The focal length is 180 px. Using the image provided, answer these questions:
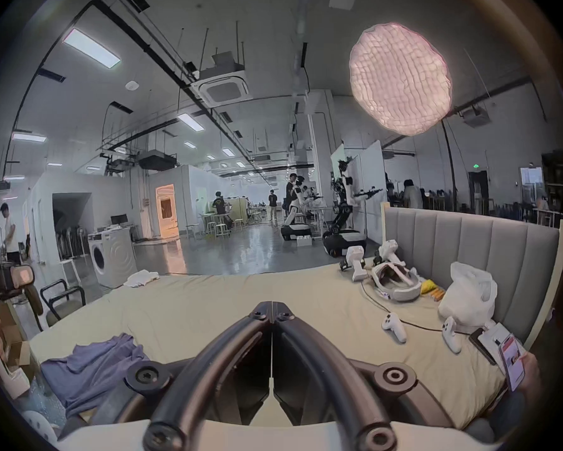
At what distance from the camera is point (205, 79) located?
2239 mm

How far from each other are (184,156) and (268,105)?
4396 millimetres

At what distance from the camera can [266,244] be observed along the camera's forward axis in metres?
4.28

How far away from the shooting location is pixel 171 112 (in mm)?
4980

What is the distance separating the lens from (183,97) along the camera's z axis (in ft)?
14.57

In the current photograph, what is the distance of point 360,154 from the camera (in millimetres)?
3205

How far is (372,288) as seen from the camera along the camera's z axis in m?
0.77

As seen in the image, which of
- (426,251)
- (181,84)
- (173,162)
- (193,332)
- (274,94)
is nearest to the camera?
(193,332)

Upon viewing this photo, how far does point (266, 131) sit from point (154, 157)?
16.787ft

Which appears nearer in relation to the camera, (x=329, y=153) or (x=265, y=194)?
(x=329, y=153)

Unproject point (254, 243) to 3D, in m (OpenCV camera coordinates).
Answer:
(-0.690, 0.453, 4.491)

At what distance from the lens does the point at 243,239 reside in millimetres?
5083

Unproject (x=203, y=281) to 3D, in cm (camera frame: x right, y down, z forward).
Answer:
(-50.7, 36.8, 106.5)

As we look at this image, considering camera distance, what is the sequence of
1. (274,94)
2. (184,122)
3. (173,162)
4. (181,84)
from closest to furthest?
(181,84), (184,122), (274,94), (173,162)

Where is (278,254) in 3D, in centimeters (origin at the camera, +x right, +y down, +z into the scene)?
(-5.5, 54.3, 337.9)

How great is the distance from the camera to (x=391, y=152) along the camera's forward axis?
7.87 m

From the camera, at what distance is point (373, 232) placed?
3.13 metres

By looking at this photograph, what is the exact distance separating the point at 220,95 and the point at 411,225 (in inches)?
148.51

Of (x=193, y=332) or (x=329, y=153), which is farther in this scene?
(x=329, y=153)

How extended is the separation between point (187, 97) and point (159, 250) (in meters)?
5.17

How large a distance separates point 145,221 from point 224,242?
4541 millimetres

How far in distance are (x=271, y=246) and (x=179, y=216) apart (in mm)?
4962
